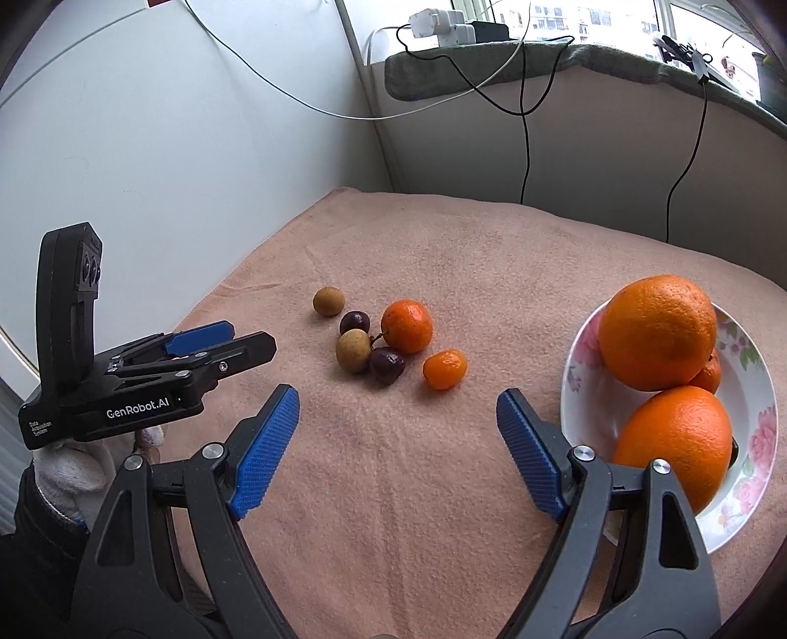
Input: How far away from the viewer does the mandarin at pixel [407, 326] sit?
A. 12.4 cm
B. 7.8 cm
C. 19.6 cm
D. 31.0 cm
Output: C.
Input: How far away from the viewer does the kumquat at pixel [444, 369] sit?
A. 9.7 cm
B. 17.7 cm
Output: B.
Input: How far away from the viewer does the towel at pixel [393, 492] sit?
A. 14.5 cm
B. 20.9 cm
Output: A.
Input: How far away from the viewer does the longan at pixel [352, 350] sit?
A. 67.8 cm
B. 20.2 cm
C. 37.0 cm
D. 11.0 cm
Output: B.
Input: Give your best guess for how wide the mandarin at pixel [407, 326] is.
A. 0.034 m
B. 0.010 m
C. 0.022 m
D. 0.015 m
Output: A.
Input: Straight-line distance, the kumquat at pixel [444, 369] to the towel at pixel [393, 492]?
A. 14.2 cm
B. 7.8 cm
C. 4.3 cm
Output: B.
